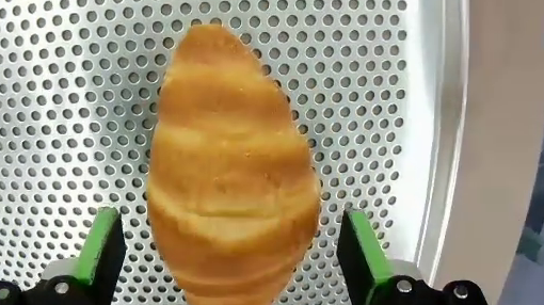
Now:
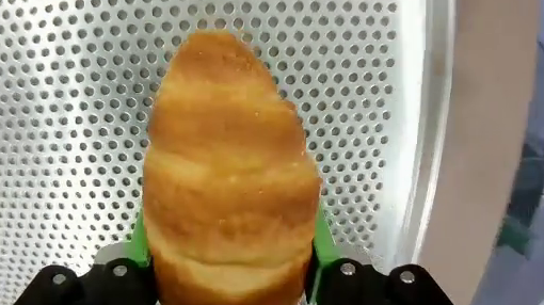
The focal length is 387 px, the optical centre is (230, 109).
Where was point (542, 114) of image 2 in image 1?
out of view
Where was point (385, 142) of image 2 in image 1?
[400, 125]
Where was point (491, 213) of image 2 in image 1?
[510, 205]
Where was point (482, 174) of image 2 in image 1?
[501, 160]
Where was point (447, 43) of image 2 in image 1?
[460, 13]
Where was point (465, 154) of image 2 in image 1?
[482, 137]
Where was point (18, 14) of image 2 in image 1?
out of view
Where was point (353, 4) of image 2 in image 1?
out of view
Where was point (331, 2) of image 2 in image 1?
out of view
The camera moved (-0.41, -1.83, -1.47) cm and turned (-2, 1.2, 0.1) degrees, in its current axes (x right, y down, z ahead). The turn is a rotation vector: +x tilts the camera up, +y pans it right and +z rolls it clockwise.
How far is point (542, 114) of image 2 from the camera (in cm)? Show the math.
Same point in image 1: out of view, so can't triangulate
Estimated depth ≈ 117.7 cm
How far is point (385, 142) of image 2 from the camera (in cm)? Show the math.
Same point in image 1: (400, 125)
Lens distortion: too large to triangulate
Estimated depth ≈ 19.9 cm
